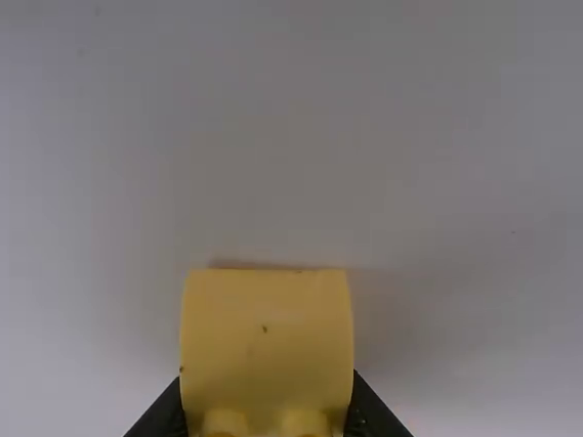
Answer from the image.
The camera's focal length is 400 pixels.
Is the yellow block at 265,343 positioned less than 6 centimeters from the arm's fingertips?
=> Yes.
